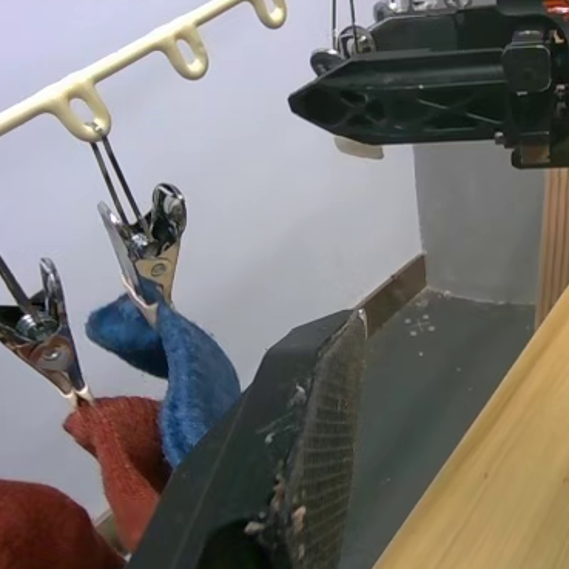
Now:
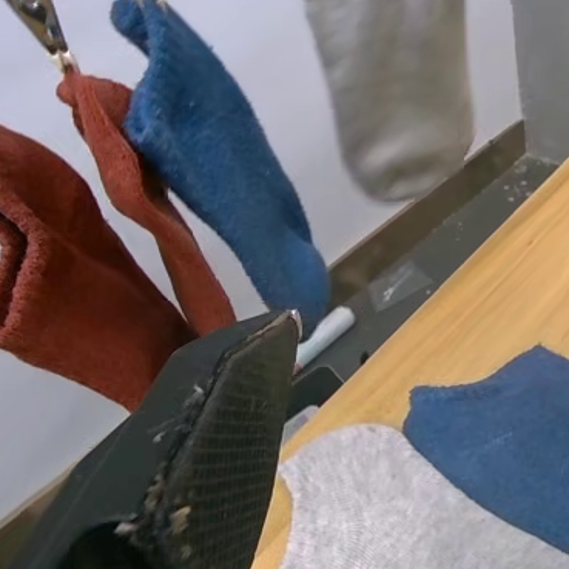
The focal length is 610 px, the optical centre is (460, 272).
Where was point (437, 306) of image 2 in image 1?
[392, 557]
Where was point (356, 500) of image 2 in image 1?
out of view
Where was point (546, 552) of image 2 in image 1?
out of view
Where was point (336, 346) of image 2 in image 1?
hidden
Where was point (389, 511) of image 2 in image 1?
out of view
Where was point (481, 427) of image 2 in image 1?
out of view
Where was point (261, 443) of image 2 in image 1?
on the gripper
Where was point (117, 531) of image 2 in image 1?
on the gripper
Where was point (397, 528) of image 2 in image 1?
out of view
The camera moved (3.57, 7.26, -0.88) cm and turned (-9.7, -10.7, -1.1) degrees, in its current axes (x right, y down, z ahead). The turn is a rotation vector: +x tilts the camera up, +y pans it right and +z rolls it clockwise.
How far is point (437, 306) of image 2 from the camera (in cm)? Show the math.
Match in image 1: (392, 557)
Lens distortion: small
With the camera's turn undone = (392, 557) rotated by (9.7, 10.7, 1.1) degrees = (503, 438)
Disparity in y = 438 − 306 = 132 px
Pixels from centre = 438 − 272 = 166 px
Depth = (focal length × move down − pixels from centre × move ahead) ÷ disparity = (610 × 7.26 − 166 × (-0.88)) ÷ 132 = (4428.6 − (-146.08)) ÷ 132 = 4574.68 ÷ 132 = 34.7 cm
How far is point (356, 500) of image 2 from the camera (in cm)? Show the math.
Match in image 1: out of view, so can't triangulate
Depth ≈ 26.6 cm
